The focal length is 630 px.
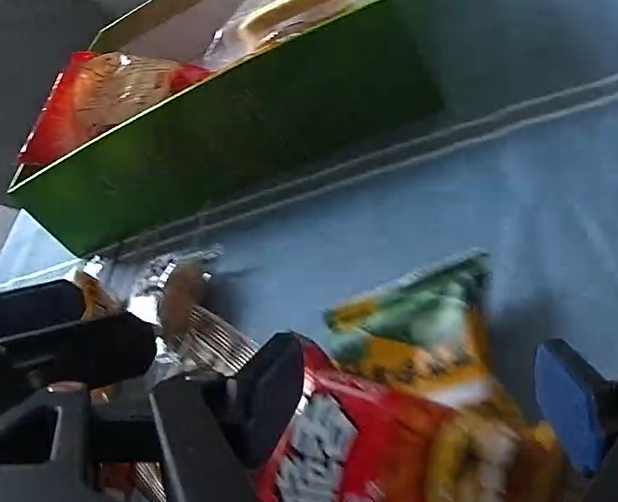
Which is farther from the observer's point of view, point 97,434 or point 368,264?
point 368,264

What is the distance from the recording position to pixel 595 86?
0.837ft

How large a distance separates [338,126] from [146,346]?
0.190 m

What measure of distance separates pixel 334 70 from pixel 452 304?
14.0cm

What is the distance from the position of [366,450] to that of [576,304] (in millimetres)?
88

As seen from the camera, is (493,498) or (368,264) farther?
(368,264)

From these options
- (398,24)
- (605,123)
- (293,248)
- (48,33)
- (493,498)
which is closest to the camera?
(493,498)

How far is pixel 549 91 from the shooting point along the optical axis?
10.64 inches

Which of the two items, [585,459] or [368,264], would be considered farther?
[368,264]

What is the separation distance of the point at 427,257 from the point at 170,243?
16.9 cm

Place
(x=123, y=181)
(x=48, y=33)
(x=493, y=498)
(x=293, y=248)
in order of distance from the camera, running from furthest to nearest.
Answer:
(x=48, y=33) > (x=123, y=181) > (x=293, y=248) > (x=493, y=498)

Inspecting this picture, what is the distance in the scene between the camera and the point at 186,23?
490 millimetres

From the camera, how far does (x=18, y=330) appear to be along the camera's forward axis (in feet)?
0.674

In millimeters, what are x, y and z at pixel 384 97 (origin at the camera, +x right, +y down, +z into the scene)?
(37, -76, 301)

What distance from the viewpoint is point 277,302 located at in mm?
282

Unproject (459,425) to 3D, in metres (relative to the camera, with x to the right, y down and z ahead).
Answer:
(0.040, 0.049, 0.164)

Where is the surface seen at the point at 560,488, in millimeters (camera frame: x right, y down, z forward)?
(63, 64, 147)

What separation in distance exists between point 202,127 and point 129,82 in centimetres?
11.4

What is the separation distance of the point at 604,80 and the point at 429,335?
0.149 metres

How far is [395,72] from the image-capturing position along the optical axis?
0.290m

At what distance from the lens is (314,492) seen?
17.8cm

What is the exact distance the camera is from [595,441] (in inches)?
3.38

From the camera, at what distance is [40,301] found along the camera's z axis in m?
0.209
